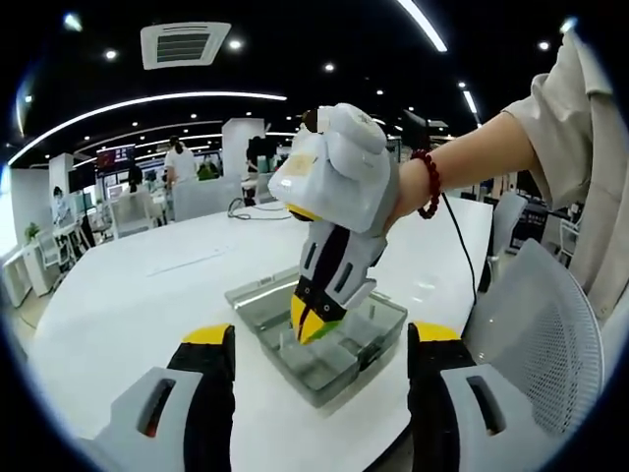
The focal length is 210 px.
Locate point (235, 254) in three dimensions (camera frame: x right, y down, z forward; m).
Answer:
(-0.232, 0.053, 0.538)

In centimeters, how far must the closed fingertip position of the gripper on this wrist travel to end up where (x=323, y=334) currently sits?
6.9

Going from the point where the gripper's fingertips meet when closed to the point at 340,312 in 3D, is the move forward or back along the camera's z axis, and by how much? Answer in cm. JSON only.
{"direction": "forward", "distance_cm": 4.8}

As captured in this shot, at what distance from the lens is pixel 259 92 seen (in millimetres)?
3522

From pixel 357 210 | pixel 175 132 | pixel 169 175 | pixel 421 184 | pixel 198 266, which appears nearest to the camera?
pixel 357 210

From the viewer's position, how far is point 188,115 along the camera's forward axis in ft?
12.622

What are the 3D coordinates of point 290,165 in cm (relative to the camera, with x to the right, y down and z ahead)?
(-1.8, -4.3, 12.4)

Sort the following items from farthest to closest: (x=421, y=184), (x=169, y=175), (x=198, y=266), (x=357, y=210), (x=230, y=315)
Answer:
1. (x=169, y=175)
2. (x=198, y=266)
3. (x=230, y=315)
4. (x=421, y=184)
5. (x=357, y=210)

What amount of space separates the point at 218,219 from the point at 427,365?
100.6cm

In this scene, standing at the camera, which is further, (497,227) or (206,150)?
(206,150)

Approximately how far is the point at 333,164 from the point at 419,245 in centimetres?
54.1

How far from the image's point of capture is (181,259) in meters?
0.500

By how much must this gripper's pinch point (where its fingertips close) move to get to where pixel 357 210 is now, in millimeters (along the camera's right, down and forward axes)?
(19, -73, 5)

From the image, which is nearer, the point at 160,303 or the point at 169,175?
the point at 160,303

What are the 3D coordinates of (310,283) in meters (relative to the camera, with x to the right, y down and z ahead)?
(-0.008, 0.044, 0.185)

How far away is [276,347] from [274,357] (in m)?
0.057

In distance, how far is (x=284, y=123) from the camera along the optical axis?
5.239 meters

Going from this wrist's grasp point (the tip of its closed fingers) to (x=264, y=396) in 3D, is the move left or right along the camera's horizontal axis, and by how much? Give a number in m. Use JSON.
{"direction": "left", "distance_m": 0.063}

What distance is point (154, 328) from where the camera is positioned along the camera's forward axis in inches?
9.36

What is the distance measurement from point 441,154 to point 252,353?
31.1 cm

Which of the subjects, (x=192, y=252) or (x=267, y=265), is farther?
(x=192, y=252)

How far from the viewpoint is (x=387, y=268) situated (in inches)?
17.27

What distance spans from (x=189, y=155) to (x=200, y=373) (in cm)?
249.7

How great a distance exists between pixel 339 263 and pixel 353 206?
0.073 m

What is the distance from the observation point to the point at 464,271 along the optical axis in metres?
0.393

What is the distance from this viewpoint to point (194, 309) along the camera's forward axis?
304 mm

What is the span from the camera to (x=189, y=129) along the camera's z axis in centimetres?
457.6
